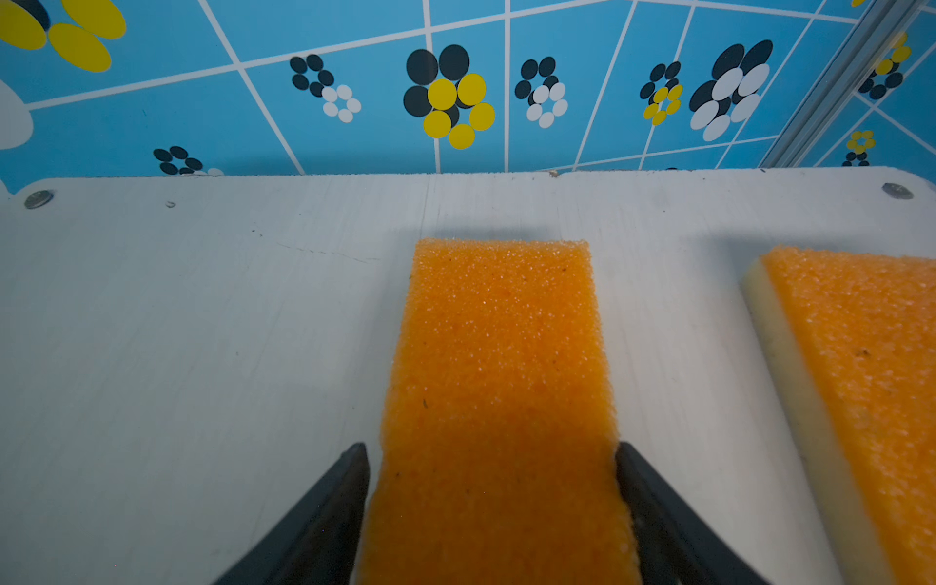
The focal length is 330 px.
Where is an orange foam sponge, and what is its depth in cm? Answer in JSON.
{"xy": [498, 504], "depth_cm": 8.0}
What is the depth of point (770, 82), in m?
0.479
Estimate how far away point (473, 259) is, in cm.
13.0
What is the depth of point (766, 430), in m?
0.111
